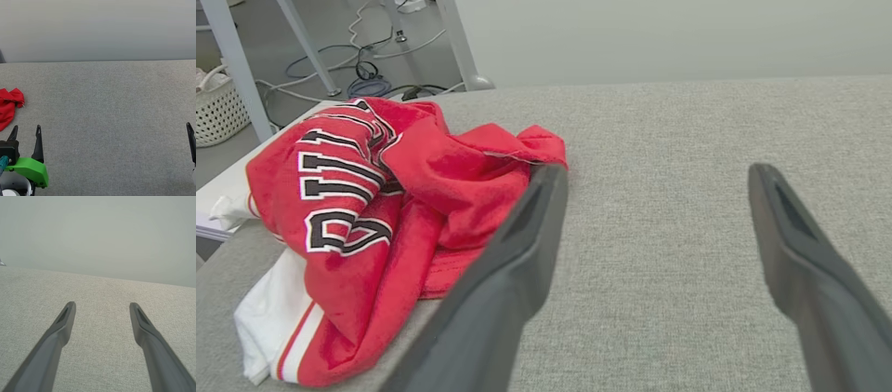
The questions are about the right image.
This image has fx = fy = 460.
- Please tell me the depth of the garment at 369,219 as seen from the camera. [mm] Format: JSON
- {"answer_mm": 303}
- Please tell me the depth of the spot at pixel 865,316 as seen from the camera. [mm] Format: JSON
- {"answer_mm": 61}
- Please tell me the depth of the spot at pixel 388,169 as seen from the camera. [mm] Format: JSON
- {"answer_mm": 316}
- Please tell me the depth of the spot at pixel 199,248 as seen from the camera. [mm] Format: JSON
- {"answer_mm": 812}
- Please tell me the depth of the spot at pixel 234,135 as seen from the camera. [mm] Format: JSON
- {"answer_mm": 1289}
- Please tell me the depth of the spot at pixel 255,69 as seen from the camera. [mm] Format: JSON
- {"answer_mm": 1644}
